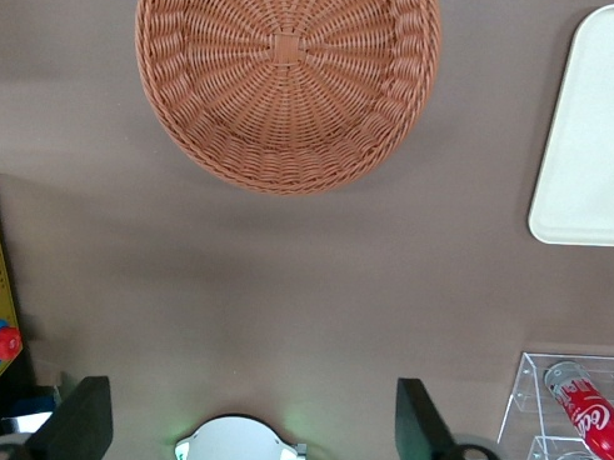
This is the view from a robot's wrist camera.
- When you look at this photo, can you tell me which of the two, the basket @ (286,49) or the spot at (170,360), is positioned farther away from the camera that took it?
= spot at (170,360)
